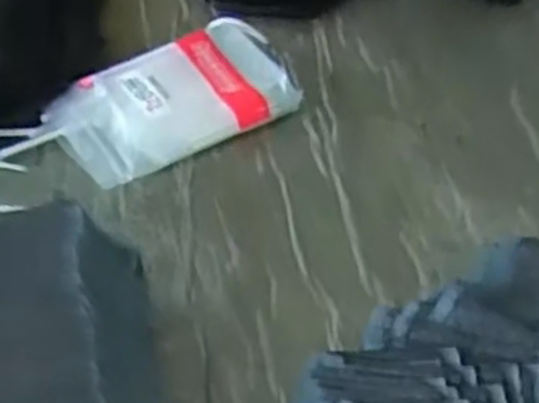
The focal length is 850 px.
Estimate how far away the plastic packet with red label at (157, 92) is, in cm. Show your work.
Opposite edges: (67, 151), (279, 56)
Actual size: about 17.2 cm
Size in the image = sqrt((279 - 67)^2 + (151 - 56)^2) = 232 px
Distance from the camera = focal length * actual size / size in the image = 850 * 17.2 / 232 = 63.0 cm
